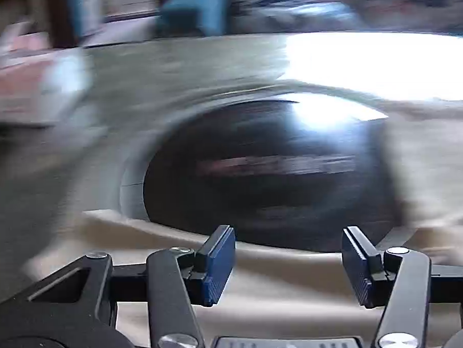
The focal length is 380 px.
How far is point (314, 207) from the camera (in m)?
0.259
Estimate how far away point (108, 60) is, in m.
0.519
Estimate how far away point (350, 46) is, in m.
0.537
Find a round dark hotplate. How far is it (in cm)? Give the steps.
Position in the image: (290, 169)
Edge pixels: (145, 172), (387, 172)
Apparent size = 387 − 145 = 242 px
True size ≈ 19.3 cm
Distance = focal length × true size ÷ apparent size = 380 × 19.3 ÷ 242 = 30.3 cm
